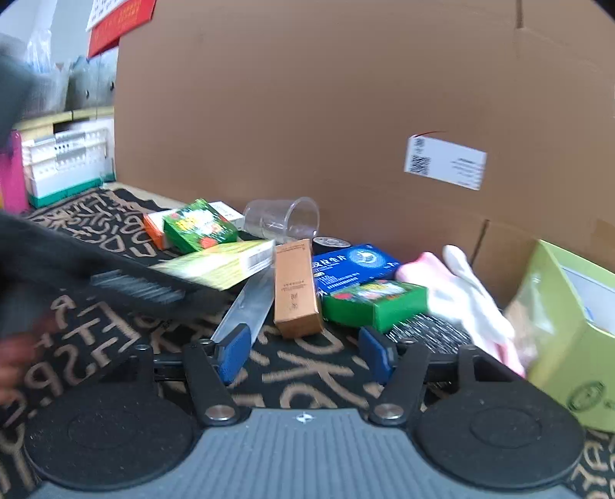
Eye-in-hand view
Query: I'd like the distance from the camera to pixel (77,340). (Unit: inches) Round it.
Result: about 6in
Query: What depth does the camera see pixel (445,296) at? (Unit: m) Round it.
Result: about 0.22m
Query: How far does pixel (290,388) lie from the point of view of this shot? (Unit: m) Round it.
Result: about 0.17m
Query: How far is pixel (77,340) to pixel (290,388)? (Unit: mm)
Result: about 168mm
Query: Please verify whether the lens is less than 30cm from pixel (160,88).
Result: nope
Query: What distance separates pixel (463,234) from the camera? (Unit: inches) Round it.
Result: about 11in
